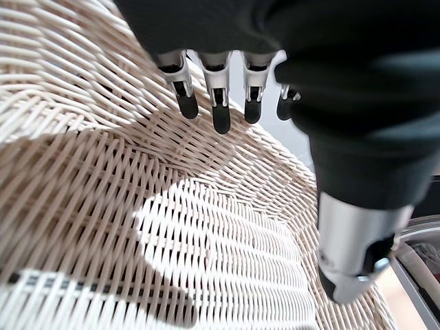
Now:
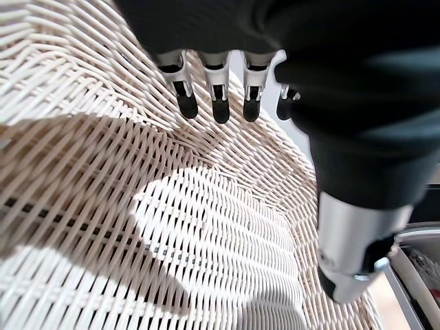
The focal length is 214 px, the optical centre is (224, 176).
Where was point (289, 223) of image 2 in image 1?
[293, 231]
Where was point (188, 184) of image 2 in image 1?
[186, 211]
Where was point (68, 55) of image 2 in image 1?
[42, 92]
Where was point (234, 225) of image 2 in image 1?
[238, 245]
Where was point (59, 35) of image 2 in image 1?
[30, 72]
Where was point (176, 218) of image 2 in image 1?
[178, 252]
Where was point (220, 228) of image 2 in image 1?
[225, 252]
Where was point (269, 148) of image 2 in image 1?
[266, 160]
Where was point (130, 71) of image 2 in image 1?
[113, 100]
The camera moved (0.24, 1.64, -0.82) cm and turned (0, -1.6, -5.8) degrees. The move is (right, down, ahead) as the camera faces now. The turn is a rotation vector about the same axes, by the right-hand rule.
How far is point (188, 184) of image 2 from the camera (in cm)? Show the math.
Same point in image 1: (186, 211)
Lens distortion: small
Corrected for the turn = (186, 211) rotated by (0, 1.6, 5.8) degrees = (189, 207)
Shift in y = 207 - 184 = 23 px
Pixels from centre = 207 - 176 = 31 px
Depth = (focal length * move down - pixels from centre * move ahead) / shift = (214 * 1.64 - 31 * (-0.82)) / 23 = (350.96 - (-25.42)) / 23 = 376.38 / 23 = 16.4 cm
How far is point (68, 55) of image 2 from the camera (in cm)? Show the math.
Same point in image 1: (42, 92)
Lens distortion: small
Corrected for the turn = (42, 92) rotated by (0, 1.6, 5.8) degrees = (61, 77)
Shift in y = 77 - 55 = 22 px
Pixels from centre = 77 - 176 = -99 px
Depth = (focal length * move down - pixels from centre * move ahead) / shift = (214 * 1.64 - (-99) * (-0.82)) / 22 = (350.96 - 81.18) / 22 = 269.78 / 22 = 12.3 cm
